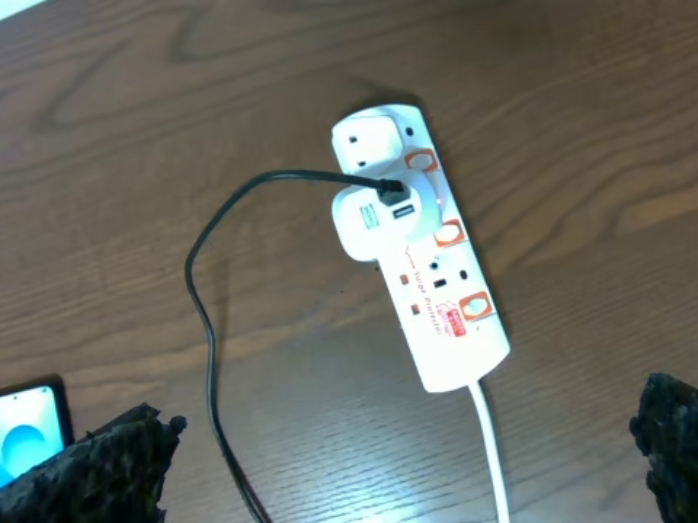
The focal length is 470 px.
1. I'd like to know which is nearer the camera: point <173, 252> or point <628, 329>.
point <628, 329>
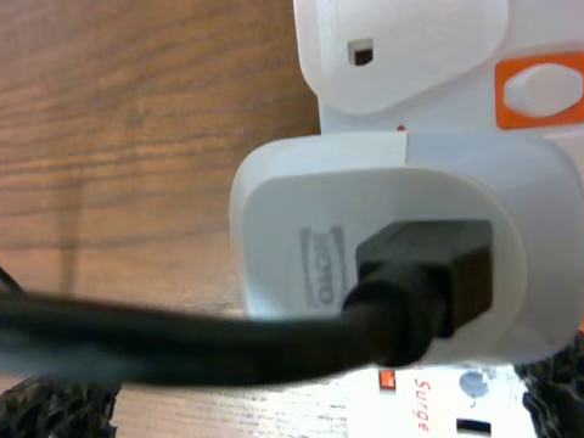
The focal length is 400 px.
2. I'd like to know which is nearer the camera: point <417, 163> or point <116, 153>.
point <417, 163>
